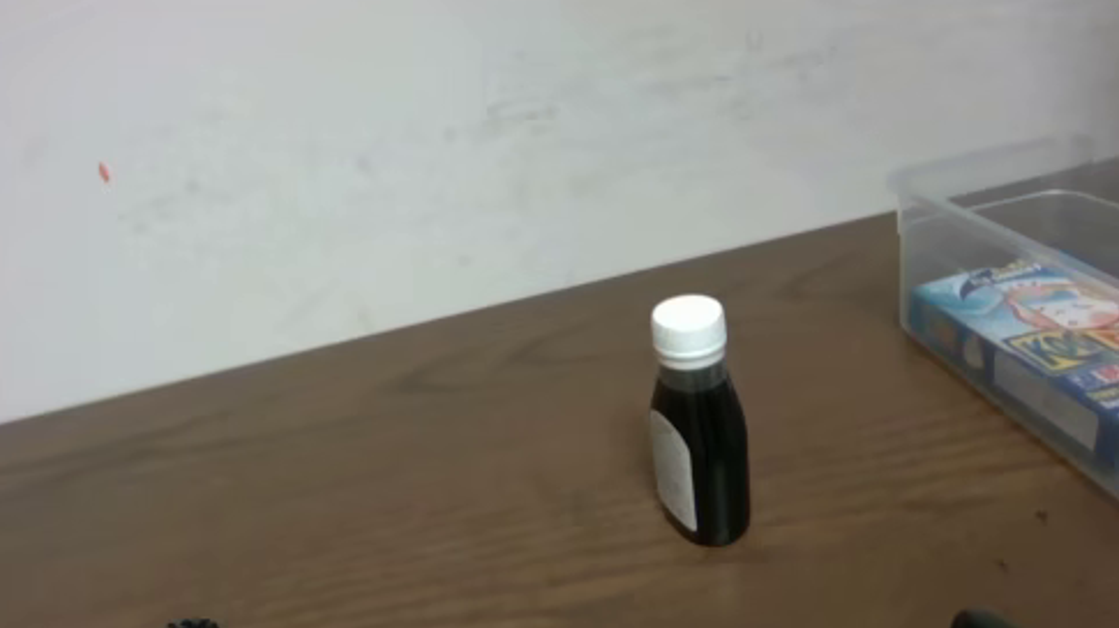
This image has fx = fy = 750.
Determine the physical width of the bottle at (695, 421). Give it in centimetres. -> 3.9 centimetres
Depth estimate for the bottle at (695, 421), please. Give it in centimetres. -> 31.3 centimetres
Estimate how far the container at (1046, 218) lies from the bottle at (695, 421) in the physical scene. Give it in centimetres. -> 29.4 centimetres
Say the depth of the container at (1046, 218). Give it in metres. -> 0.447 metres
